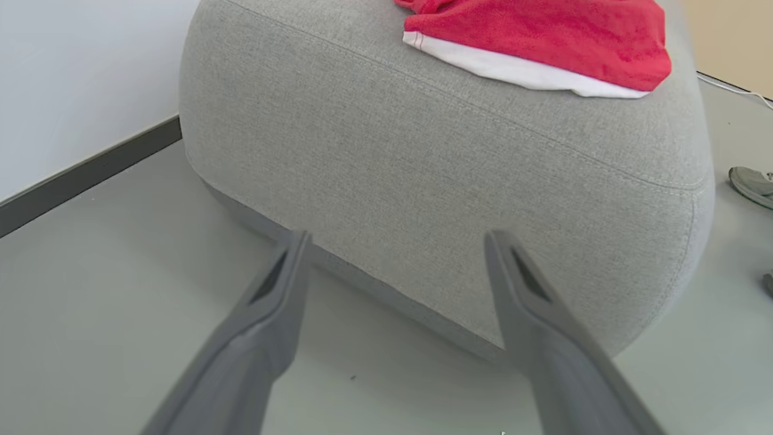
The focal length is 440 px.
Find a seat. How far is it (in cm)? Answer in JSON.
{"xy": [416, 158], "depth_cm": 36.2}
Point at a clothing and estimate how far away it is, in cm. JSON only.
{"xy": [551, 17], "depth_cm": 33.0}
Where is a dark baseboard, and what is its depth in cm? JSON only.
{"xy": [16, 205], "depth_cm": 52.5}
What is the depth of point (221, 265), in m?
0.558
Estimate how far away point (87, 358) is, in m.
0.436
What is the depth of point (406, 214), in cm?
38.7
